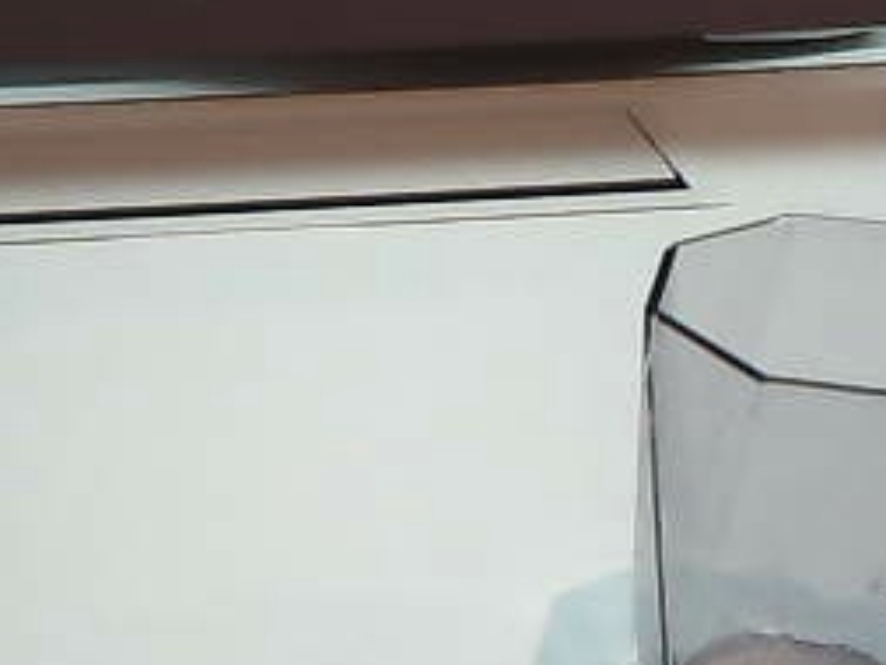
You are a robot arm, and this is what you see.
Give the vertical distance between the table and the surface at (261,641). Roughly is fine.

roughly 0 mm

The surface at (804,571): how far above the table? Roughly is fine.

roughly 65 mm

